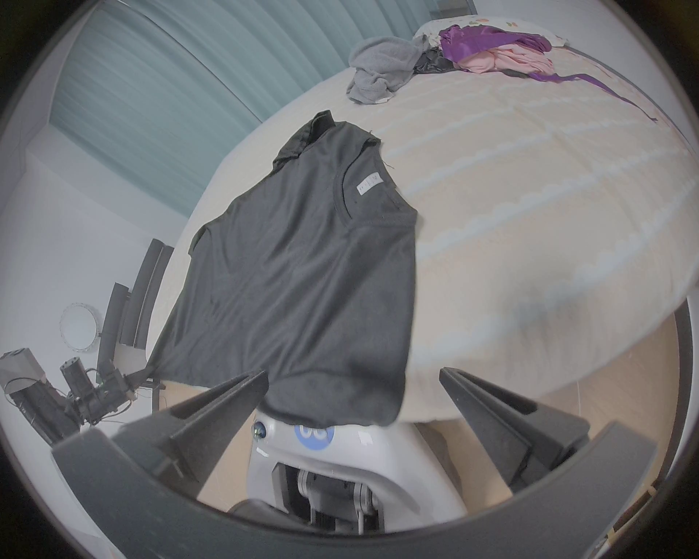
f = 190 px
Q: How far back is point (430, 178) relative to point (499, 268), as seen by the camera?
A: 5.9 centimeters
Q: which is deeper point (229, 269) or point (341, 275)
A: point (229, 269)
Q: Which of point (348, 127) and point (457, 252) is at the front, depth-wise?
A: point (457, 252)
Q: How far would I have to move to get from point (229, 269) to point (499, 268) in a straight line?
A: 36.2 centimeters
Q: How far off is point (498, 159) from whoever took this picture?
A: 14.0 centimeters
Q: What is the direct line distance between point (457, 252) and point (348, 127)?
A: 30.5 centimeters
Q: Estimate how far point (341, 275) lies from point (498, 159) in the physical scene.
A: 20.2 centimeters
